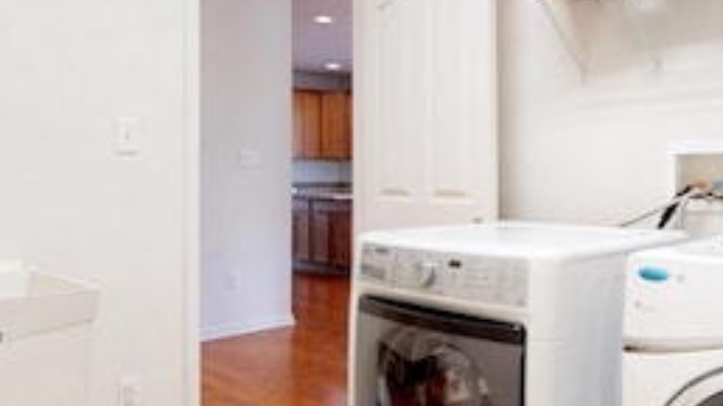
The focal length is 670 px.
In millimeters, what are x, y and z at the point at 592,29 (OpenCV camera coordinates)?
(782, -583, 2131)

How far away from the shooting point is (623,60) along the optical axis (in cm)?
205

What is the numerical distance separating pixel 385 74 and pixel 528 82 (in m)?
0.60

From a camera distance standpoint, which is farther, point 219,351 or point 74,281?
point 219,351

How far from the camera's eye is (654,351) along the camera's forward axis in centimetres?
109

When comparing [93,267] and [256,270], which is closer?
[93,267]

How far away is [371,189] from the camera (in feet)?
9.10

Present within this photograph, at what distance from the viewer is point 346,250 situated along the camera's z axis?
687cm

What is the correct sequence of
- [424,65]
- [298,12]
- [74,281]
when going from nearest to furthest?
[74,281] < [424,65] < [298,12]

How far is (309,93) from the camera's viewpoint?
8.25 m

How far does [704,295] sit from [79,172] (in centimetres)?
181

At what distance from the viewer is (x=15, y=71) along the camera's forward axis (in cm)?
203

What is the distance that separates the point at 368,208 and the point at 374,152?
0.23 m

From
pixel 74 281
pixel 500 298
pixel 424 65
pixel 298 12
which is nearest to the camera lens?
pixel 500 298

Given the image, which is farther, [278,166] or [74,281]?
[278,166]

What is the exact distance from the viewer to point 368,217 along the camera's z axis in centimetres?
279

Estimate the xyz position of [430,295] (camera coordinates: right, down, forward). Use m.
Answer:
(0.16, 0.20, 1.46)

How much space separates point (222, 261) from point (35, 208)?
2371 millimetres

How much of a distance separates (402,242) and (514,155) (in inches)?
38.8

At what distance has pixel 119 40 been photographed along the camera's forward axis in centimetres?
221

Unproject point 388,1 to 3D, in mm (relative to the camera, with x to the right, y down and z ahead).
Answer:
(123, -810, 2642)

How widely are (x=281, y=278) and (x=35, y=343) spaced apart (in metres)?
3.13

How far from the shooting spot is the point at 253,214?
14.9ft
